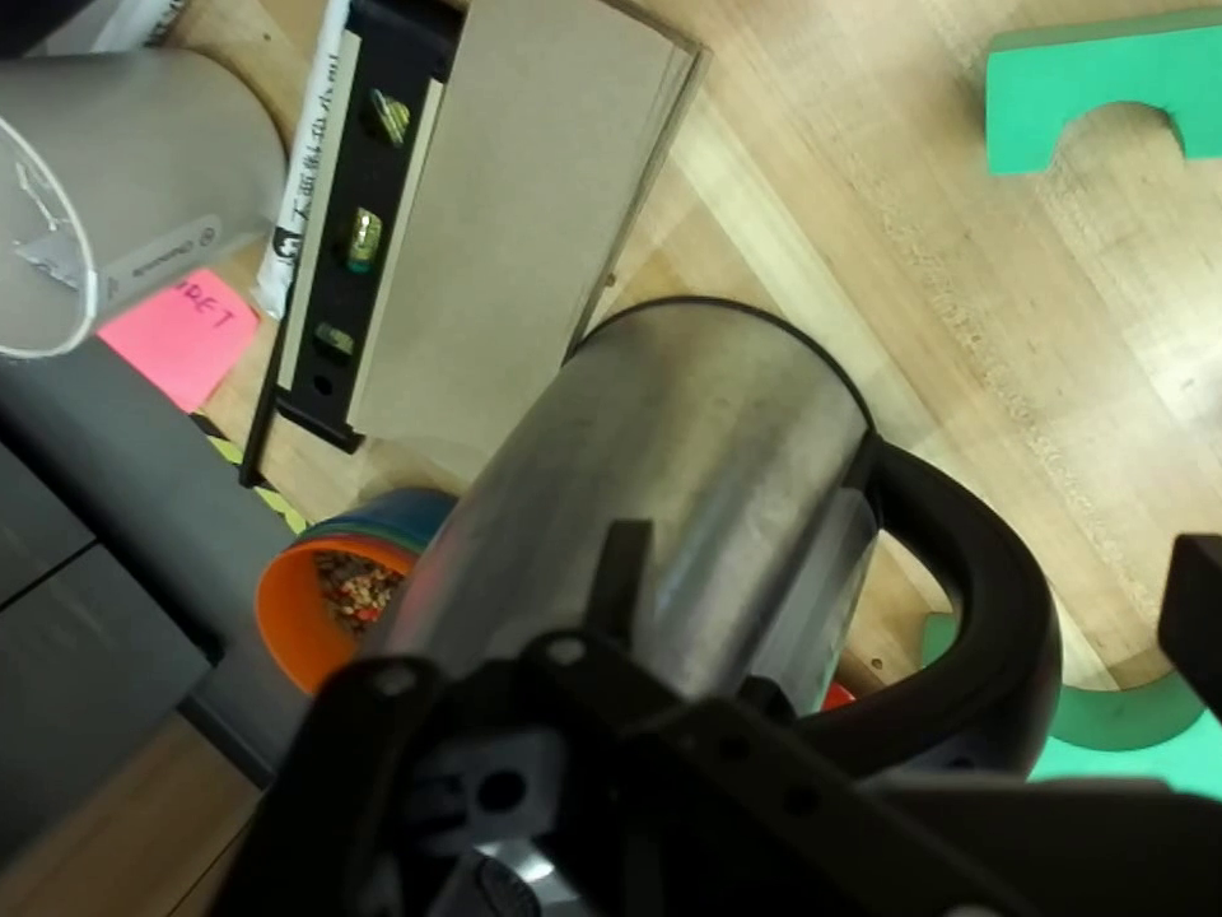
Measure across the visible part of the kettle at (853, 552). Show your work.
Physical size ≈ 18.9 cm
Edges: (487, 463), (1051, 601)
Apparent size = √((1051 - 487)² + (601 - 463)²) = 581 px
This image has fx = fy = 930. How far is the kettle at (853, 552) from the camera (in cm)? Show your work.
Depth = focal length × physical size / apparent size = 930 × 18.9 / 581 = 30.3 cm
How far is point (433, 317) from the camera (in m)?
0.411
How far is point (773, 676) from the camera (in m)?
0.267
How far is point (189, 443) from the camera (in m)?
2.024
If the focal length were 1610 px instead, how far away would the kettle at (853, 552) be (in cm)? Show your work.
Depth = focal length × physical size / apparent size = 1610 × 18.9 / 581 = 52.4 cm
